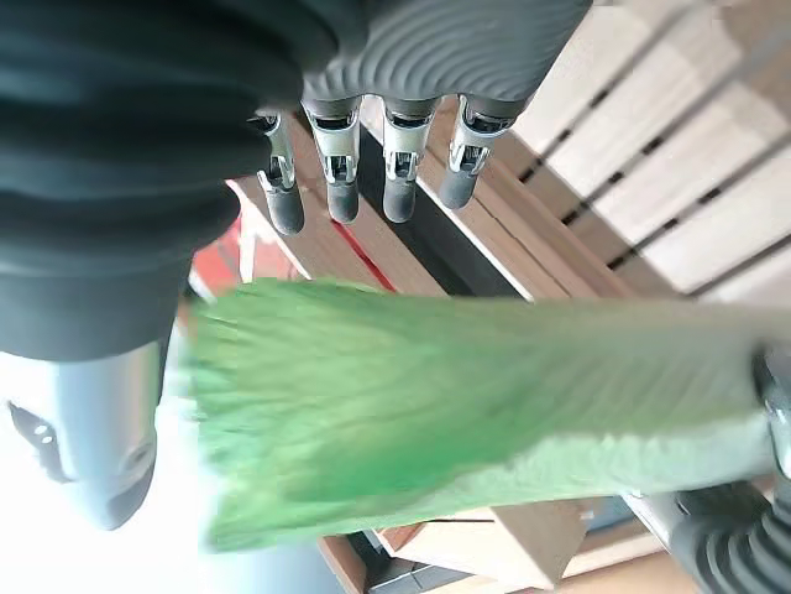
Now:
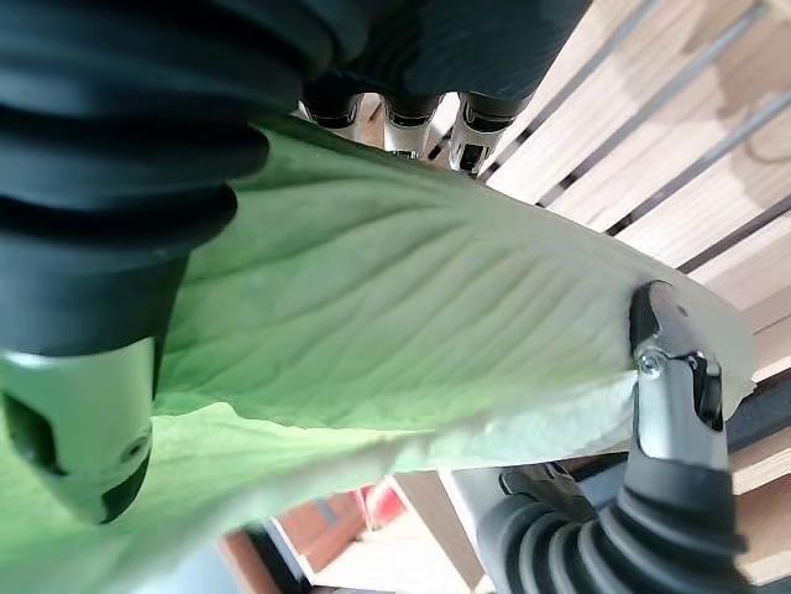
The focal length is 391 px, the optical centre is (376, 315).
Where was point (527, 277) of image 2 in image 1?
[594, 374]
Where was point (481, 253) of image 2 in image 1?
[549, 363]
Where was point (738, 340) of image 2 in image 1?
out of view
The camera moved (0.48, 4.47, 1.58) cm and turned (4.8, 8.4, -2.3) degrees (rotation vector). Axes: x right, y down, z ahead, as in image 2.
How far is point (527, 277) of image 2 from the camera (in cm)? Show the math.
Match in image 1: (594, 374)
Lens distortion: small
Without the rotation = (594, 374) rotated by (-4.8, -8.4, 2.3) degrees = (524, 410)
Disparity in y = 410 - 277 = 133 px
Pixels from centre = 410 - 315 = 95 px
Depth = (focal length * move down - pixels from centre * move ahead) / disparity = (391 * 4.47 - 95 * 1.58) / 133 = (1747.77 - 150.1) / 133 = 1597.67 / 133 = 12.0 cm
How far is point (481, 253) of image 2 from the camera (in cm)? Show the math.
Match in image 1: (549, 363)
Lens distortion: small
Without the rotation = (549, 363) rotated by (-4.8, -8.4, 2.3) degrees = (484, 399)
Disparity in y = 399 - 253 = 146 px
Pixels from centre = 399 - 315 = 84 px
Depth = (focal length * move down - pixels from centre * move ahead) / disparity = (391 * 4.47 - 84 * 1.58) / 146 = (1747.77 - 132.72) / 146 = 1615.05 / 146 = 11.1 cm
